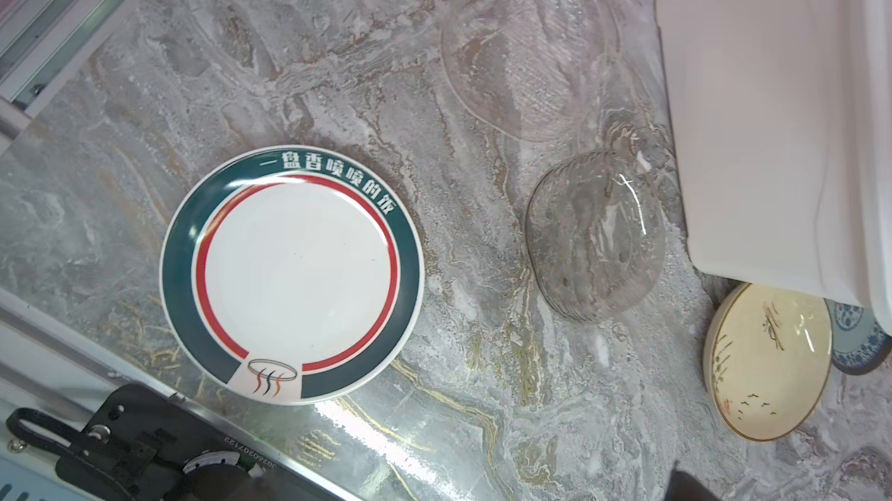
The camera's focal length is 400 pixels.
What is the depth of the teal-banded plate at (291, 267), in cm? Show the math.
Actual span ≈ 18.2 cm
Edges: (291, 145), (291, 404)
Span in the image = 404 − 145 = 259 px
Distance = focal length × actual span / span in the image = 400 × 18.2 / 259 = 28.1 cm
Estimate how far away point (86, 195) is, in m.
0.273
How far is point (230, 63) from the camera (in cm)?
29.1
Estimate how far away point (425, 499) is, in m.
0.361
